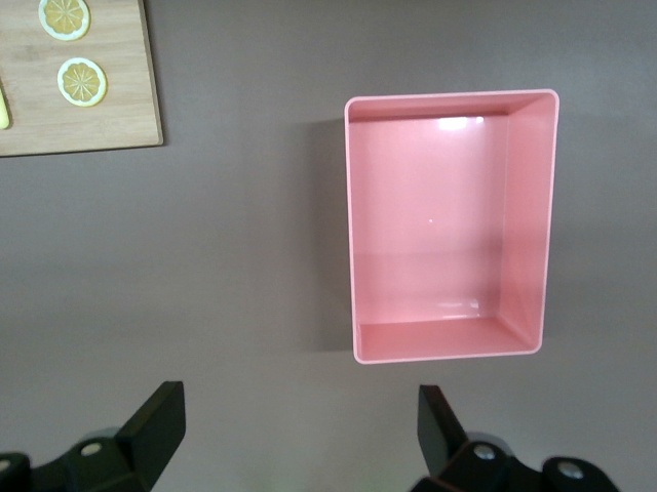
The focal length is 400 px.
Pick the farther one: the bin seen at (452, 354) or pixel (26, 343). pixel (26, 343)
What is the depth value of pixel (240, 85), in meters? approximately 0.521 meters
Less than 0.9 meters between the lens and pixel (520, 180)? yes
What is the depth separation between pixel (448, 46) and pixel (288, 402), the farther of the two, in meters? approximately 0.101 meters
Work out how far pixel (294, 176) is from the camera's viewpoint. [meters] approximately 0.548 meters
Depth of pixel (629, 169) from the viewer, in meters? approximately 0.557 meters
Next, the distance between pixel (448, 46) and the bin seen at (452, 354). [meters] approximately 0.400 meters
